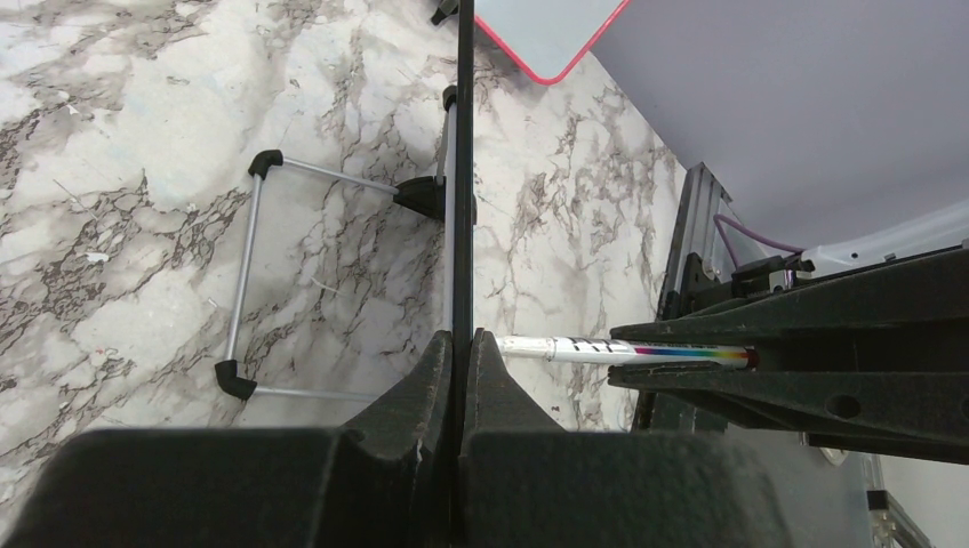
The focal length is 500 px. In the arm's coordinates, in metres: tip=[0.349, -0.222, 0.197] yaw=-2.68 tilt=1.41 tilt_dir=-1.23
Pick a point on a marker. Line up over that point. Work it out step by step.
Marker: pixel (557, 348)
Spot straight below the gripper: (284, 439)
Offset right in the image: about 0.052 m
Offset up in the image: about 0.013 m
Image right, in the arm's axes = (cos(yaw), sin(yaw)) = (cos(-2.68), sin(-2.68)) = (-0.895, -0.445)
Image up, in the arm's axes = (-sin(yaw), cos(yaw)) = (0.445, -0.895)
Move = offset right * image right + offset up * image up = 0.052 * (-0.895, -0.445) + 0.013 * (0.445, -0.895) = (-0.041, -0.035) m
Target = tip + move = (0.349, -0.222) + (-0.041, -0.035) = (0.308, -0.257) m
Length of the move = sqrt((-0.041)^2 + (-0.035)^2) = 0.054 m
Already lined up (within 0.02 m)? 0.054 >= 0.02, so no
